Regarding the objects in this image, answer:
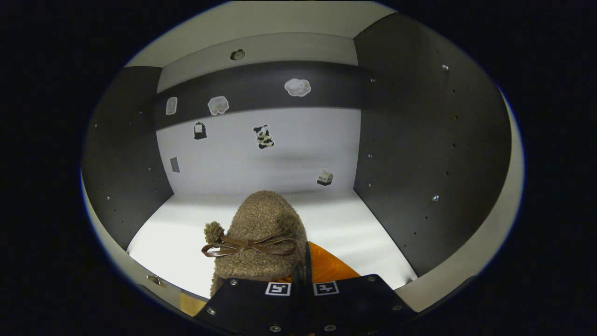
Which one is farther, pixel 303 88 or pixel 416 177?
pixel 303 88

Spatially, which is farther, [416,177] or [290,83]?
[290,83]

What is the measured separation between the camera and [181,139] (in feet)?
0.838

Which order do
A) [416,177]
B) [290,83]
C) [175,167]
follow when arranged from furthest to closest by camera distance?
1. [175,167]
2. [290,83]
3. [416,177]

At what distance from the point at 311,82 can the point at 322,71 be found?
38 mm

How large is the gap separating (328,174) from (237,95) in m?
0.273

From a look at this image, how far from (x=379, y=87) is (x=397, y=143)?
114mm

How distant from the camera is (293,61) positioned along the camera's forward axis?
0.212 meters

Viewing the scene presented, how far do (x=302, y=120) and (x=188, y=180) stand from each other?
1.070ft

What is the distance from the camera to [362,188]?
1.013ft

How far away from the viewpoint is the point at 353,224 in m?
0.235

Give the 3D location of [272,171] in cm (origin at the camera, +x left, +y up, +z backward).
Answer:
(5.8, 0.1, -31.6)

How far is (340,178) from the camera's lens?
340 mm

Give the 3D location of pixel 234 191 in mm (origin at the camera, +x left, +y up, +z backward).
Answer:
(154, -53, -329)

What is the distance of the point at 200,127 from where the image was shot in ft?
0.828

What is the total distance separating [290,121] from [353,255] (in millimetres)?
281

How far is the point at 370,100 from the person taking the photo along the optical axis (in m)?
0.223

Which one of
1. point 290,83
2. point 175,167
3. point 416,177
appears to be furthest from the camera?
point 175,167

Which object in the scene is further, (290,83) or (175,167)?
(175,167)

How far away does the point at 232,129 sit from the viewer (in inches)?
10.46

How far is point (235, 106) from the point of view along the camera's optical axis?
0.245 meters

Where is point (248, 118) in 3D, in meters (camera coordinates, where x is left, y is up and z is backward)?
(0.099, 0.116, -0.260)

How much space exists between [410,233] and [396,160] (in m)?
0.122
